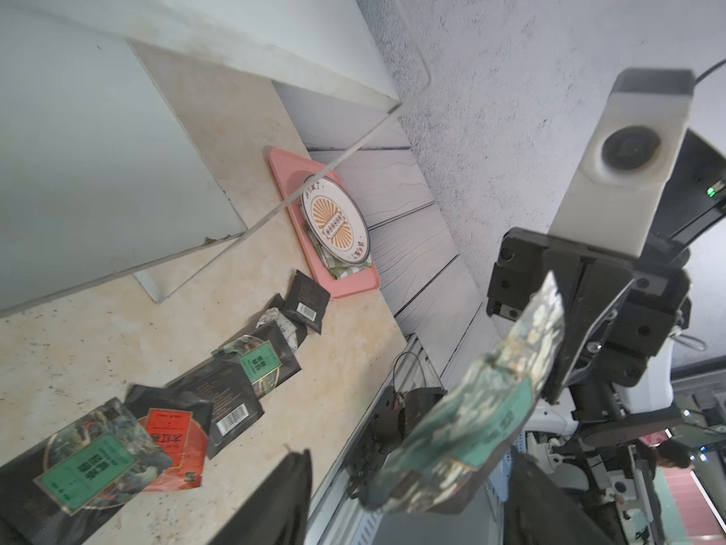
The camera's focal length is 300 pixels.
How do the spot at [585, 165] and the spot at [299, 490] compare, which is closer to the camera?
Answer: the spot at [299, 490]
What distance separates the spot at [627, 333] from the camera?
Answer: 16.4 centimetres
Check whether the distance from the camera to the spot at [90, 110] is below 30 centimetres.
Answer: yes
Estimate the distance from the camera to the spot at [46, 412].
Answer: 27.0 centimetres
Between the spot at [71, 255] and the spot at [416, 347], which is nearer the lens?
Answer: the spot at [71, 255]
Give me the direct distance from the spot at [627, 333] to the spot at [299, 490].
Answer: 19.5 centimetres
